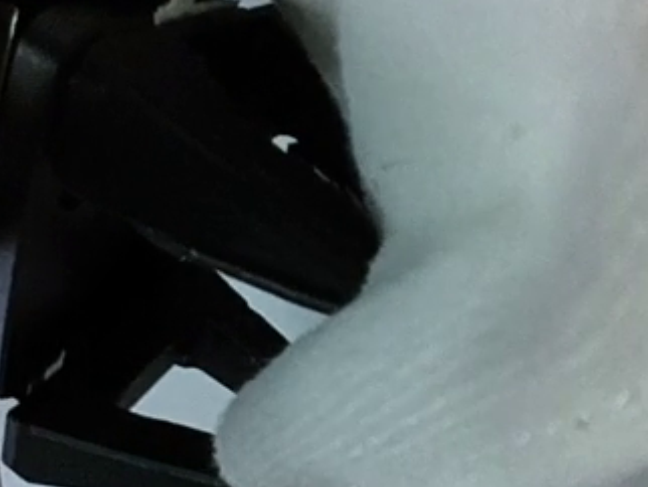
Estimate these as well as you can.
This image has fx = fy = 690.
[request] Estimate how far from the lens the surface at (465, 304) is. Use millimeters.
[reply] 71 mm
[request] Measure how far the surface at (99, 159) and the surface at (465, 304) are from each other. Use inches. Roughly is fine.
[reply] 2 in
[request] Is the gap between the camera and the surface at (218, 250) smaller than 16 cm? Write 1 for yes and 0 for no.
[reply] 1
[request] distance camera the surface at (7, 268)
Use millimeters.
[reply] 100 mm
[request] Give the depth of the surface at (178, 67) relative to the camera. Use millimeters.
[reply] 85 mm
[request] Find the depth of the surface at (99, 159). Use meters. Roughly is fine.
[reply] 0.09 m
